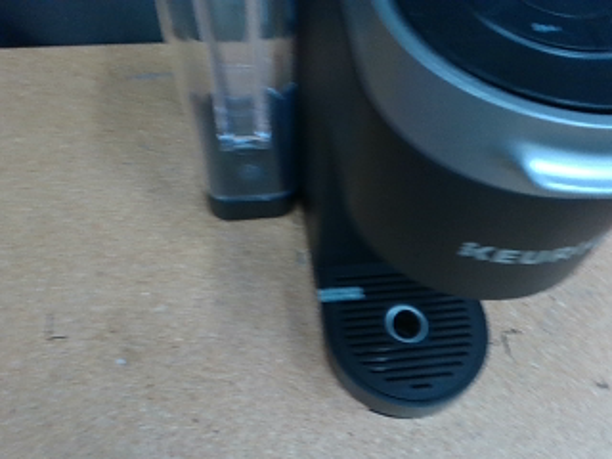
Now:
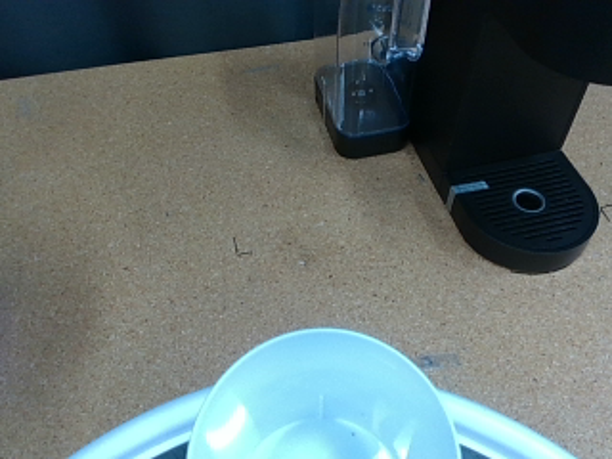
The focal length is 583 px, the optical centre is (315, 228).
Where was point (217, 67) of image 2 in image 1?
[97, 68]
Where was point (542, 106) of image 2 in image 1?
hidden
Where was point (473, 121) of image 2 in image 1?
[346, 225]
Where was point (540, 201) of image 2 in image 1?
[419, 327]
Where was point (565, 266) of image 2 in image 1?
[434, 413]
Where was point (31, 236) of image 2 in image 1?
out of view
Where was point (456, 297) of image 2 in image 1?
[293, 437]
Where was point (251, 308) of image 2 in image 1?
[41, 419]
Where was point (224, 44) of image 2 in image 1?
[118, 35]
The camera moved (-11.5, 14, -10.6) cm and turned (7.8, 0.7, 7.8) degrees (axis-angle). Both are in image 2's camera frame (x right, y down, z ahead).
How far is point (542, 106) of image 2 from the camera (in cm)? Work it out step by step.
Match in image 1: hidden, so can't triangulate
Depth ≈ 50.5 cm
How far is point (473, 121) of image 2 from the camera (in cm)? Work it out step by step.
Match in image 1: (346, 225)
Lens distortion: small
With the camera's turn undone = (346, 225) rotated by (-7.8, -0.7, -7.8) degrees = (344, 301)
Parallax in y = 301 - 121 = 180 px
Pixels from centre = 301 - 228 = 73 px
Depth = (focal length · move down - pixels from centre · move ahead) / parallax = (583 · 14 - 73 · (-10.6)) / 180 = (8162 - (-773.8)) / 180 = 8935.8 / 180 = 49.6 cm
